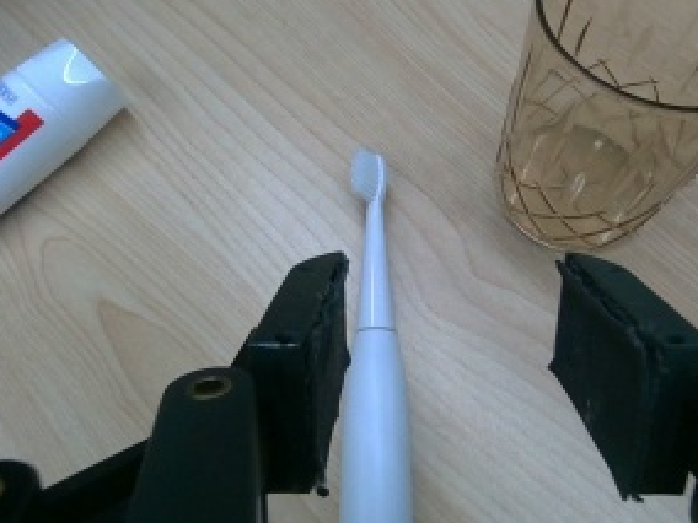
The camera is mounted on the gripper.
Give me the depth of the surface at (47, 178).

26.5cm

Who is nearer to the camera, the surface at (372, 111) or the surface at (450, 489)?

the surface at (450, 489)

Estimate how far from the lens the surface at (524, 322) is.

21.3cm

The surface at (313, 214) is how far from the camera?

24.3cm

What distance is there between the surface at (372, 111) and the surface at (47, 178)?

15.5cm

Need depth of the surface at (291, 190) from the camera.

24.9cm

